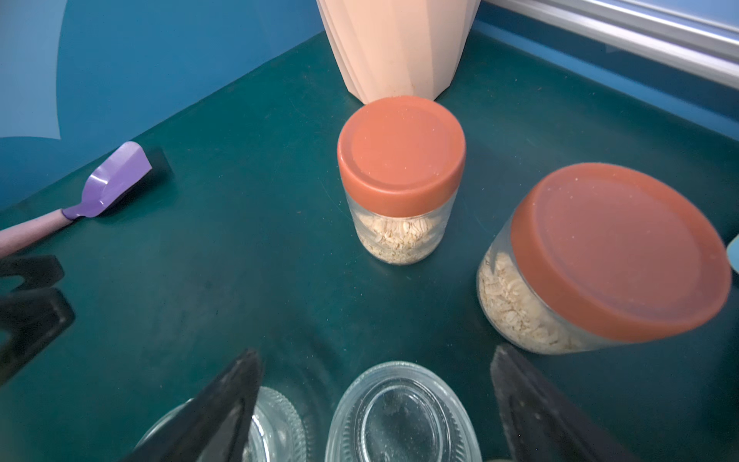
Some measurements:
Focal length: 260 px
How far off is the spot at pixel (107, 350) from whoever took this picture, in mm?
227
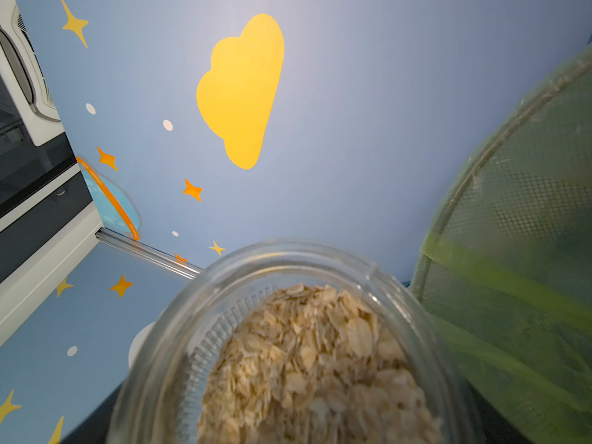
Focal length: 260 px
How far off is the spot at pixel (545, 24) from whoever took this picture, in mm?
278
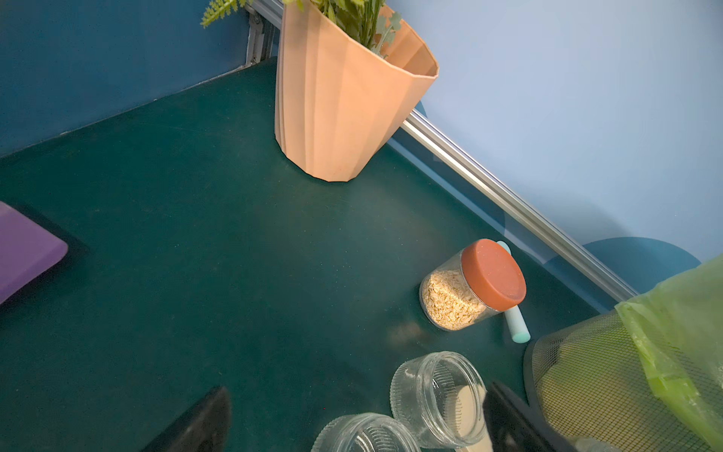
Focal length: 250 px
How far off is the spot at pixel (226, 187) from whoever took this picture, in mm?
303
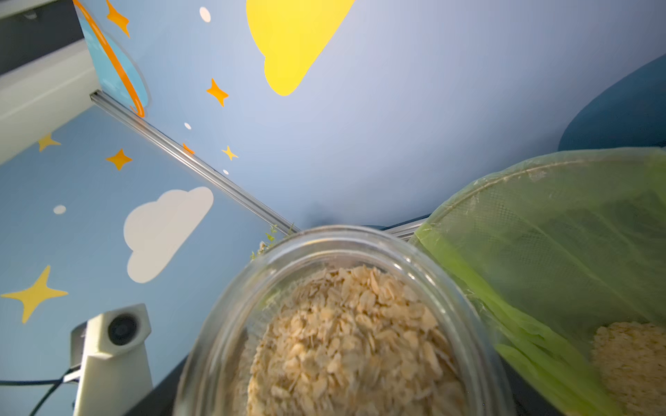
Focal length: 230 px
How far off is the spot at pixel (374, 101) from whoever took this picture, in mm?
416
